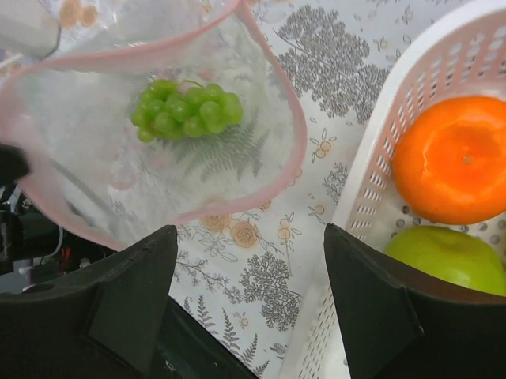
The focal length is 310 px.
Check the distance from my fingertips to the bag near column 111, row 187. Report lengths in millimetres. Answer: 306 millimeters
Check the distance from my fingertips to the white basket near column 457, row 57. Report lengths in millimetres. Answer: 173 millimeters
